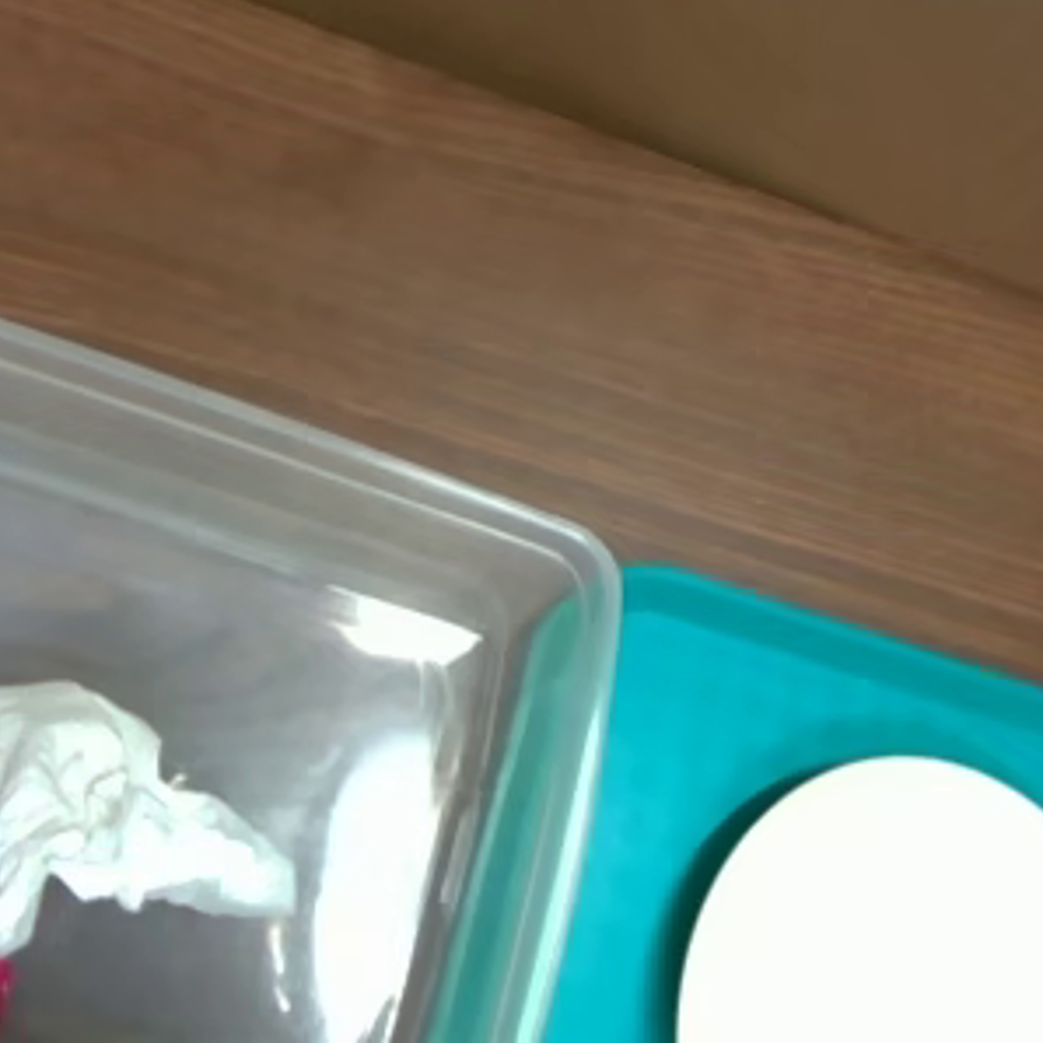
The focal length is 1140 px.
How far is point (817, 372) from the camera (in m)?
0.497
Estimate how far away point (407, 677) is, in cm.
39.5
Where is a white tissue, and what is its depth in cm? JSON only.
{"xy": [99, 827], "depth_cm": 31.3}
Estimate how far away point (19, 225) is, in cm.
42.4
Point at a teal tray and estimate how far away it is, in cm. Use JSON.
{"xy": [768, 694], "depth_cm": 43.1}
